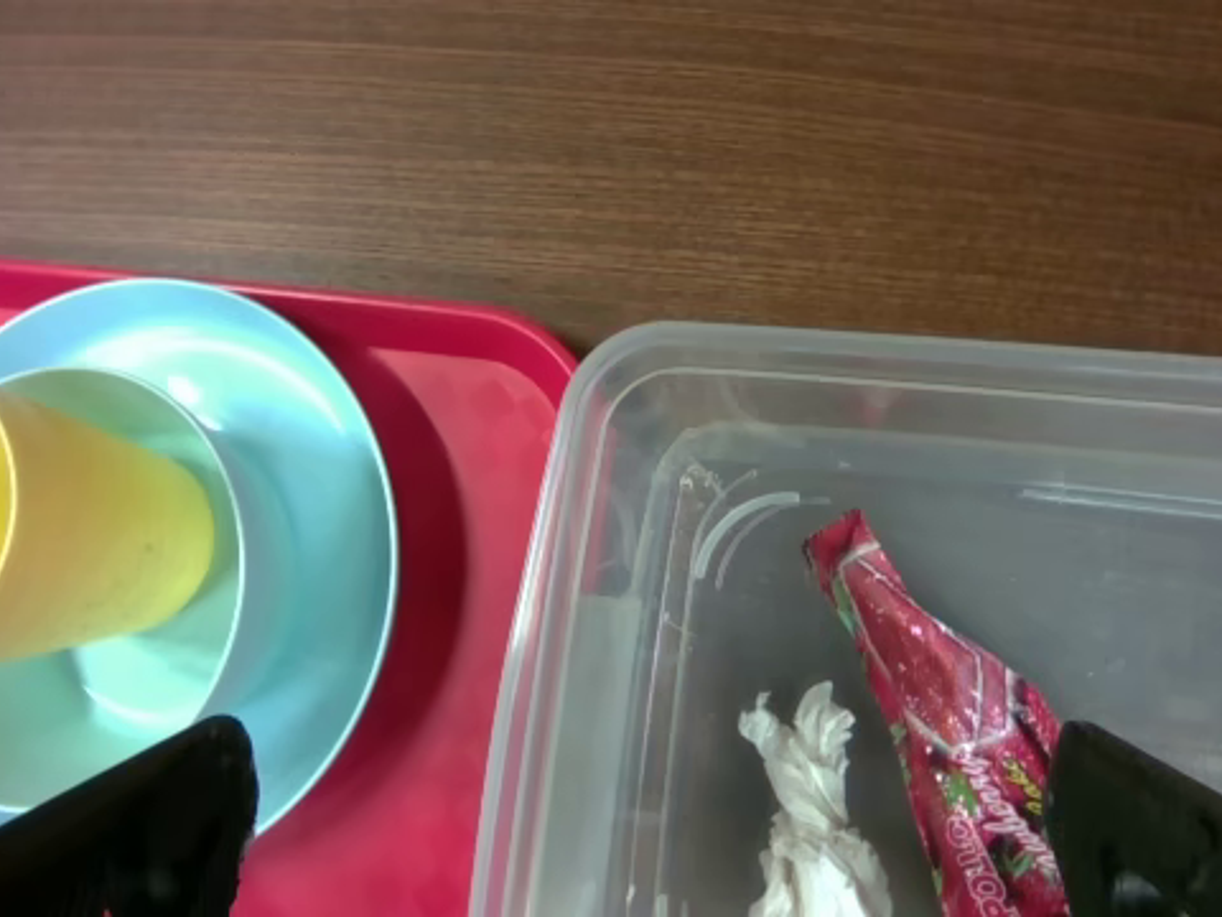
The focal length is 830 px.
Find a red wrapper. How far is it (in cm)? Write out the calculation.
Position in the image: (948, 739)
Edge pixels: (895, 738), (1033, 685)
Size in the image = √((1033 − 895)² + (738 − 685)²) = 148 px
True size ≈ 3.8 cm
Depth = focal length × true size ÷ size in the image = 830 × 3.8 ÷ 148 = 21.3 cm
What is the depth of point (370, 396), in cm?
26.8
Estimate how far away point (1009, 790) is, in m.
0.206
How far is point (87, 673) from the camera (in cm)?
26.2
